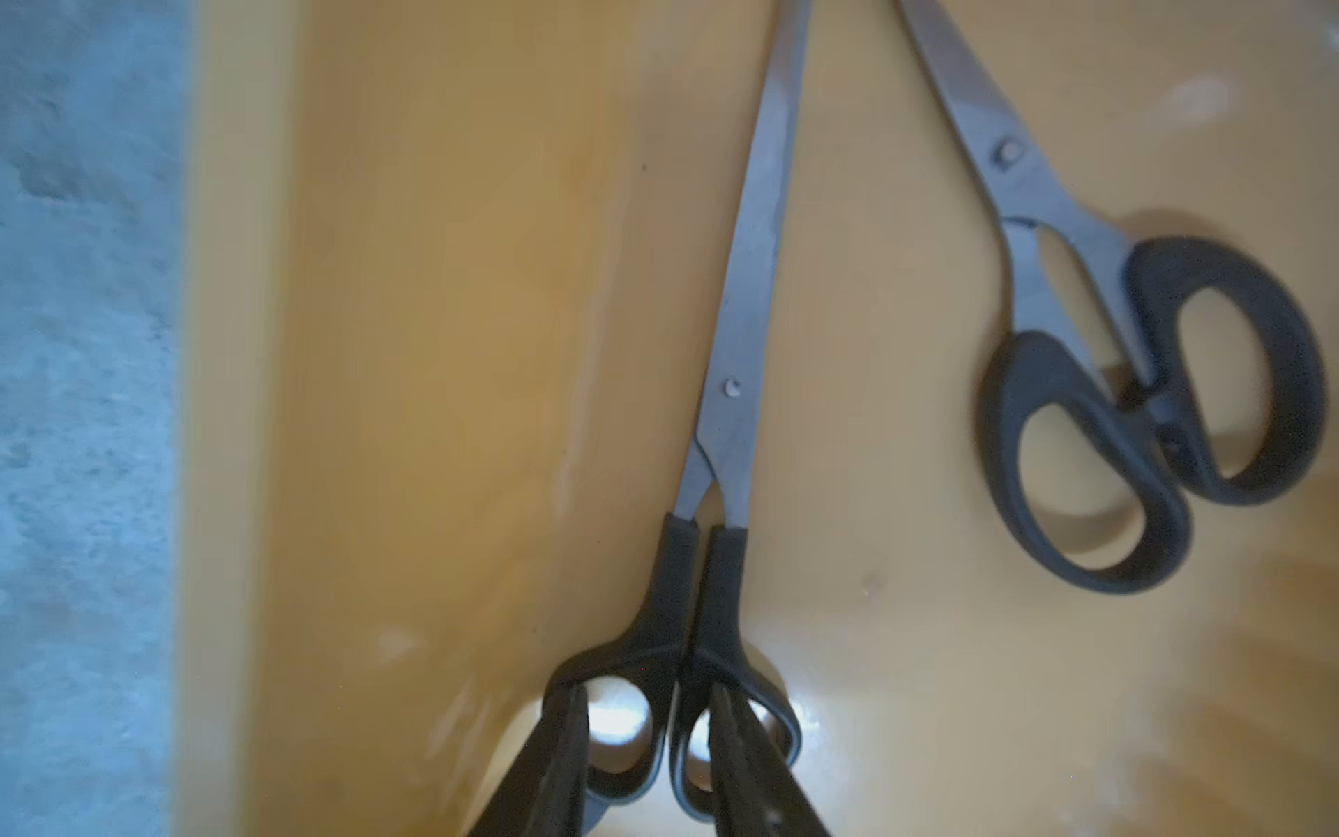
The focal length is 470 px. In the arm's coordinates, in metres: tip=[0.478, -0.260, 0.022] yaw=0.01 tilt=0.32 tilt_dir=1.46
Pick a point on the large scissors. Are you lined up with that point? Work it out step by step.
Large scissors: at (1151, 274)
Going straight down, the gripper lands at: (655, 700)
Error right in the image ≈ 0.085 m
Error up in the image ≈ 0.077 m
Image right, in the arm's axes = (cos(yaw), sin(yaw)) = (cos(0.01), sin(0.01)) = (1.000, 0.010)
Image up, in the arm's axes = (-sin(yaw), cos(yaw)) = (-0.010, 1.000)
Move = error right * image right + error up * image up = 0.085 * (1.000, 0.010) + 0.077 * (-0.010, 1.000) = (0.084, 0.078) m
New position = tip + move = (0.478, -0.260) + (0.084, 0.078) = (0.562, -0.182) m
Distance to move = sqrt(0.084^2 + 0.078^2) = 0.115 m
Lined up (within 0.02 m)? 0.115 >= 0.02, so no
